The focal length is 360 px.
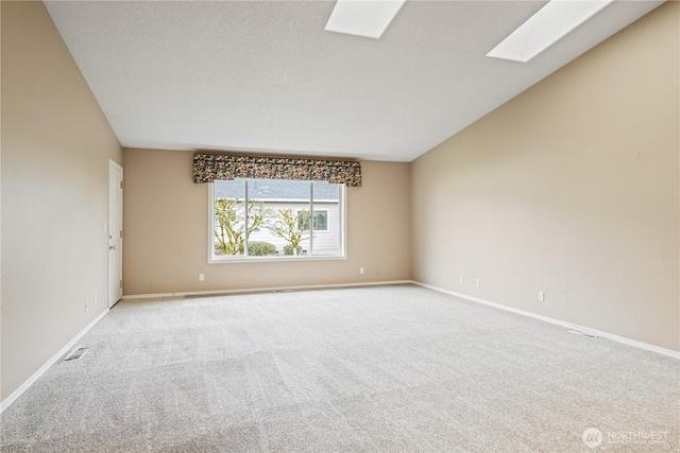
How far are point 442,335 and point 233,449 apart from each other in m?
2.46

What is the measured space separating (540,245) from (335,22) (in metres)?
3.37

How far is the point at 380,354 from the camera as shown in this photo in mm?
3090

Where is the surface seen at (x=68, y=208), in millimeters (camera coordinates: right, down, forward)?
(-2520, -168, 3348)

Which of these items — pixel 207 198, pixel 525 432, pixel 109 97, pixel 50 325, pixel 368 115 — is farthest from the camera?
pixel 207 198

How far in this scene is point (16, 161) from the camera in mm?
2408

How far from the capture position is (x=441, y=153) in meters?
6.25

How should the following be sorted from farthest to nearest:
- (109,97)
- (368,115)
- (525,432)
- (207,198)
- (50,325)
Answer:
(207,198) → (368,115) → (109,97) → (50,325) → (525,432)

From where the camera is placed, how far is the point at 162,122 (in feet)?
16.1

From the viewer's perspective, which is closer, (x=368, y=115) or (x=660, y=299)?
(x=660, y=299)

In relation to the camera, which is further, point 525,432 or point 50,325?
point 50,325

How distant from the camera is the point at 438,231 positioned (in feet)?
20.9

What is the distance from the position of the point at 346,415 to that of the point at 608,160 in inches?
136

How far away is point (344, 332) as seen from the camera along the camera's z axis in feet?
12.4

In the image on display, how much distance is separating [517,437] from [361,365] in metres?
1.24

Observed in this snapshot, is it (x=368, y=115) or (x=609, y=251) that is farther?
(x=368, y=115)

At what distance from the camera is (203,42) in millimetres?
3350

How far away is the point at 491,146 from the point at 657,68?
6.74ft

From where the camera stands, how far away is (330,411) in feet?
6.97

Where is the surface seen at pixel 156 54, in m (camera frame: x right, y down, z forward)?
(-1.77, -1.66, 3.48)

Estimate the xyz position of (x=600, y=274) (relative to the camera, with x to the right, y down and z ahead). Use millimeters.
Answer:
(2620, 480, 3621)

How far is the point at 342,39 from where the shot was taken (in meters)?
3.42

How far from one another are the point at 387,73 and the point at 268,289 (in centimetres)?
406
